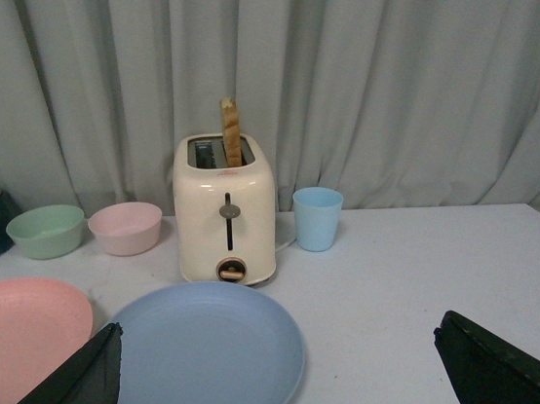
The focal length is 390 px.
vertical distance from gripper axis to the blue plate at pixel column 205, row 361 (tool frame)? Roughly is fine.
down: 26 centimeters

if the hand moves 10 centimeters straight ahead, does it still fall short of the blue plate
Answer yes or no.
yes

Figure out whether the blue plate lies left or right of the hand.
left

